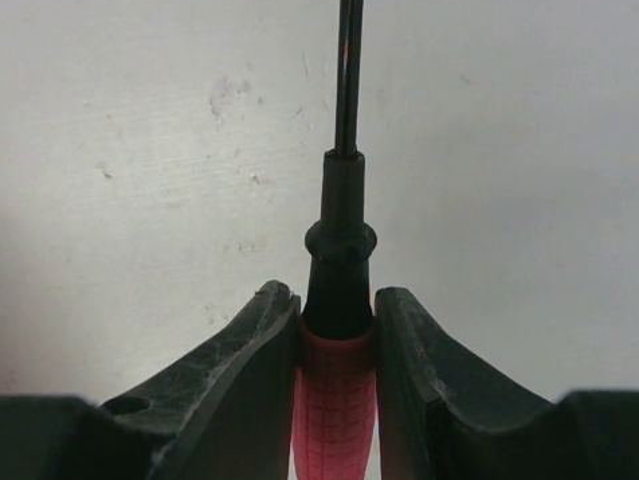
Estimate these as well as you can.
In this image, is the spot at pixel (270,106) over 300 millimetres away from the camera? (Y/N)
Y.
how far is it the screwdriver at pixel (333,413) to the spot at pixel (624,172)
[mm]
About 306 millimetres.
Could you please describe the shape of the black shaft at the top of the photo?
Long, thin and straight
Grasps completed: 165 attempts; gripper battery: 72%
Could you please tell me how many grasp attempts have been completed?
165 attempts
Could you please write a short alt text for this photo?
A robot gripper holds a red and black handled tool over a pale, marked surface.
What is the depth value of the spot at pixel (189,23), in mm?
About 355 millimetres.
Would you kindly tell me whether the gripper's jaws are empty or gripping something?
The jaws are gripping something between them.
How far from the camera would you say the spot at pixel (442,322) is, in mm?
About 381 millimetres.
